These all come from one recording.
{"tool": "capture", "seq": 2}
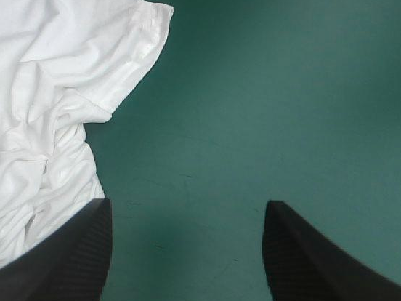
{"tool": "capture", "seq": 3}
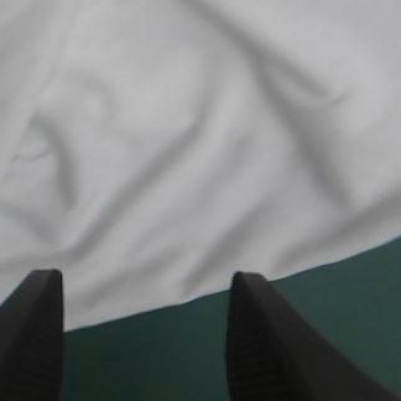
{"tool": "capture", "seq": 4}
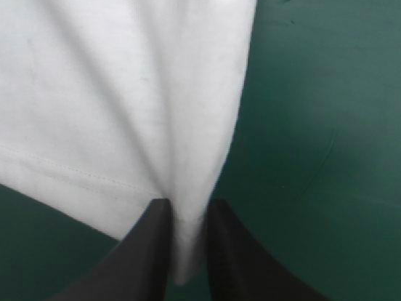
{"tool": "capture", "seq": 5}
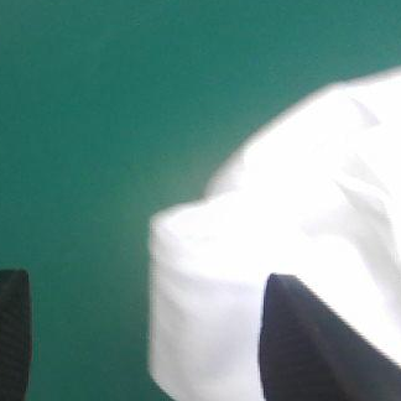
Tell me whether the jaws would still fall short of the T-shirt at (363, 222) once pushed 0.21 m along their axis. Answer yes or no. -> No
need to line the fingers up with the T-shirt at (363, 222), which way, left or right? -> Right
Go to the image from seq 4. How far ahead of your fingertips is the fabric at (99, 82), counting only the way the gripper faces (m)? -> 0.060 m
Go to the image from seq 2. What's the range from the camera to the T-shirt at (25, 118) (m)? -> 0.360 m
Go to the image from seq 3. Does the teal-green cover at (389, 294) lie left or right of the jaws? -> Right
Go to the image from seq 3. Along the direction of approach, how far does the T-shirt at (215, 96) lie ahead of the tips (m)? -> 0.159 m
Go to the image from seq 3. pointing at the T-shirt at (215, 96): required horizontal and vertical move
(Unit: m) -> Right 0.032 m, up 0.002 m
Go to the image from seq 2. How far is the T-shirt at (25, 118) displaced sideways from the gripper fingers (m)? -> Left 0.160 m
